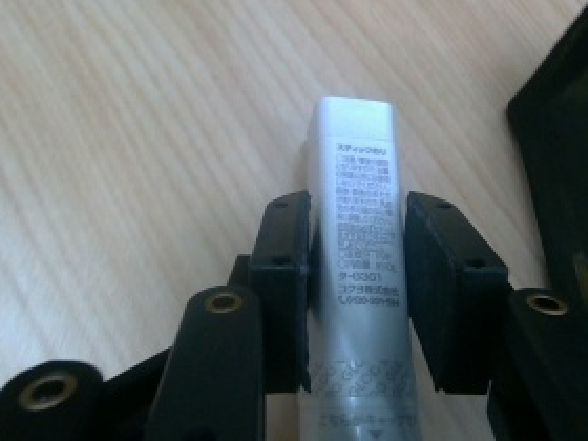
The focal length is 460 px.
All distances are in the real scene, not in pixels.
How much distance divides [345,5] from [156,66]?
66mm

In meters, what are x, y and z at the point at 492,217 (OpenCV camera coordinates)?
(0.058, -0.001, 0.130)

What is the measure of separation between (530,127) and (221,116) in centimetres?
8.9

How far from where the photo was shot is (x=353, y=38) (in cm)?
14.6

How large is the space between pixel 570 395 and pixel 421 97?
0.11 metres

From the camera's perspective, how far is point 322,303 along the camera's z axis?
0.284 feet

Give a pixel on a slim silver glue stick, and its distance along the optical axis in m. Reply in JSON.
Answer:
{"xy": [355, 265], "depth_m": 0.089}

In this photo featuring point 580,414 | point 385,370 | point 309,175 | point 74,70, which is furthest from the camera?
point 74,70

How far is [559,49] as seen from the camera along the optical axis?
0.11m

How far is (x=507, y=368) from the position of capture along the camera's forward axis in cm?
6.8

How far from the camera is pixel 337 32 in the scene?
14.5cm

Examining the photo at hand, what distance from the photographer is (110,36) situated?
0.433ft

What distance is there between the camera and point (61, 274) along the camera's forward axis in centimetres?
10.8

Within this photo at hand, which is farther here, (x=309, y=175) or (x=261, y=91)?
(x=261, y=91)

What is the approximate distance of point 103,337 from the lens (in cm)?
10.4

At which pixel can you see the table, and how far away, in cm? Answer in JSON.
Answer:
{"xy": [57, 95], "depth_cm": 12.3}

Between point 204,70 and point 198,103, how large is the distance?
1.2 cm

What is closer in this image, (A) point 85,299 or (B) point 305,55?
(A) point 85,299

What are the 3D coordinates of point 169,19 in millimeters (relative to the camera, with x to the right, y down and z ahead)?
(-37, -60, 137)
